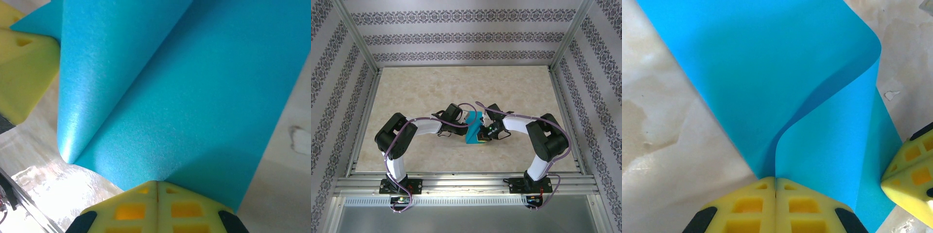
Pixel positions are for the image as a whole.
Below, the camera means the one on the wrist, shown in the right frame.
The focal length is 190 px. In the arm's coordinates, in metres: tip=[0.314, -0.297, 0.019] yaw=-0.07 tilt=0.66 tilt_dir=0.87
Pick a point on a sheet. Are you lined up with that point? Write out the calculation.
Sheet: pixel (768, 73)
Spot straight below the gripper: (772, 185)
Error right in the image ~ -0.004 m
Error up in the image ~ 0.057 m
Image right, in the arm's axes = (cos(yaw), sin(yaw)) = (cos(-0.07), sin(-0.07)) = (0.998, -0.070)
Image up, in the arm's axes = (-sin(yaw), cos(yaw)) = (0.070, 0.998)
Move = error right * image right + error up * image up = -0.004 * (0.998, -0.070) + 0.057 * (0.070, 0.998) = (0.000, 0.057) m
Goal = tip + move = (0.314, -0.297) + (0.000, 0.057) = (0.314, -0.240) m
Length of the move = sqrt(0.000**2 + 0.057**2) = 0.057 m
Lined up (within 0.02 m)? 0.057 >= 0.02, so no
